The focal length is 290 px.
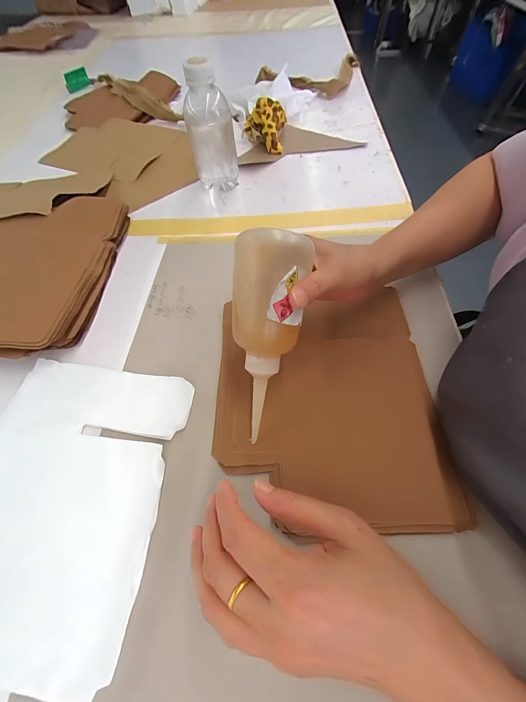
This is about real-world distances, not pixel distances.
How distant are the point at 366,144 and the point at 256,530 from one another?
25.51 inches

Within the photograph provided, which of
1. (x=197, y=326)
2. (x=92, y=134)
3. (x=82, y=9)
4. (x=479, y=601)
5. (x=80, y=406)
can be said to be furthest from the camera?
(x=82, y=9)

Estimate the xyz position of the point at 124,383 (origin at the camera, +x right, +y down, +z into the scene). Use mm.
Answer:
(-145, 34, 305)

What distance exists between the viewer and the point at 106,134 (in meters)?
0.63

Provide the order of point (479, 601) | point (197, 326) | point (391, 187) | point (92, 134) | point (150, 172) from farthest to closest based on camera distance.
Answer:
point (92, 134)
point (150, 172)
point (391, 187)
point (197, 326)
point (479, 601)

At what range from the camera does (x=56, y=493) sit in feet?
0.84

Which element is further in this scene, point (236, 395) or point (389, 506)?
point (236, 395)

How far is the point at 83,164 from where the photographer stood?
22.89 inches

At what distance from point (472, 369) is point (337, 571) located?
0.577 feet

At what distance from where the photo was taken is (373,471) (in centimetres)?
24.9

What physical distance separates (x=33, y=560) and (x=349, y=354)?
12.73 inches

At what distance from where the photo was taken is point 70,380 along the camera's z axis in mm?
310

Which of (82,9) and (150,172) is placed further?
(82,9)

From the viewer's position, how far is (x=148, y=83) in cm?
74.1

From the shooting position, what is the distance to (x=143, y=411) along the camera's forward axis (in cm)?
28.7

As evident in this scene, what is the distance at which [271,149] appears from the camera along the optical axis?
554mm

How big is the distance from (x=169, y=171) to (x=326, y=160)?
0.29 m

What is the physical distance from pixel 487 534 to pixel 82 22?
1978 mm

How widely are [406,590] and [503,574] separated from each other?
0.12 meters

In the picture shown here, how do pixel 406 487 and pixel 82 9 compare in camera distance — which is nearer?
pixel 406 487

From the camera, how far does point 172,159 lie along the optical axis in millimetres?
570

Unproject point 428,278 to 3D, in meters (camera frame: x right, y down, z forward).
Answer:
(0.204, -0.089, 0.360)

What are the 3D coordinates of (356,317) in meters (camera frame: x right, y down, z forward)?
(0.110, -0.039, 0.341)
